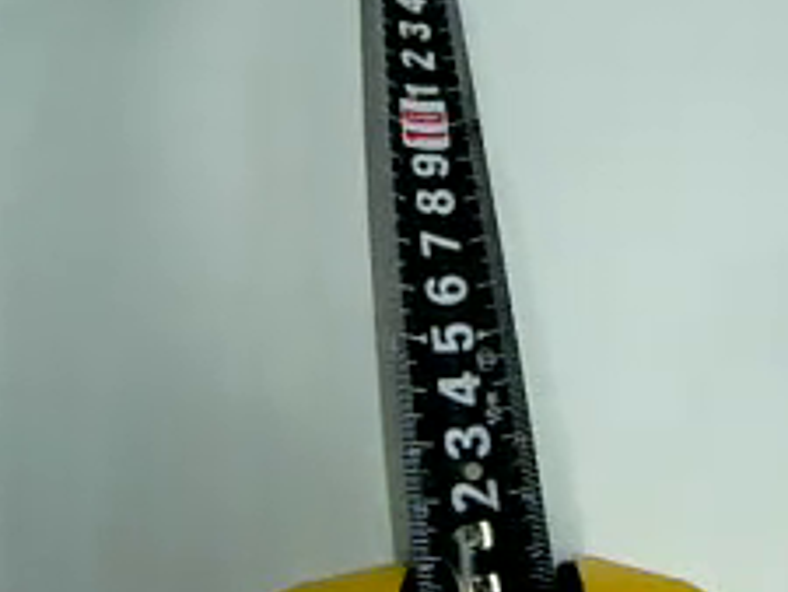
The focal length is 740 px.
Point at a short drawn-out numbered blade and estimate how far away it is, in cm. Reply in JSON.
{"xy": [478, 548], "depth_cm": 11.9}
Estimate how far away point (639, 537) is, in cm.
12.7
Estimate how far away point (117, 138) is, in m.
0.178
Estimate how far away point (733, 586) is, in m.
0.121
